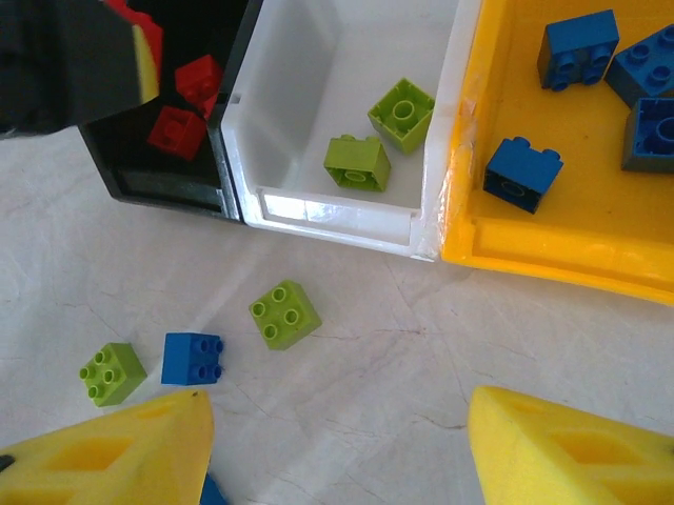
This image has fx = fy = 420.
1. The orange-yellow bin near (549, 247) is how far from the white bin near (305, 84) (inches)? A rough figure will do. Return JSON.
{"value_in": 7}
2. For this image, determine the depth of the bench near (349, 347). Report lengths in inches. A rough figure will do. Return JSON.
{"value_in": 10}
3. What's the as-the-crow-flies distance from the bench near (349, 347) to pixel (101, 39) (inches)? A rough figure will do. Return JSON.
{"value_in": 8}
4. What distance is the white bin near (305, 84) from the camera at (inches)? A rough figure will do. Return JSON.
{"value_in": 11}
5. Can you tell how far the orange-yellow bin near (549, 247) is from the camera (inches)? A rough figure will do. Return JSON.
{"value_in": 7}
6. Measure pixel (561, 450) to pixel (105, 238), straight line. Report lengths in inches. A rough figure will do. Return JSON.
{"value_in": 14}
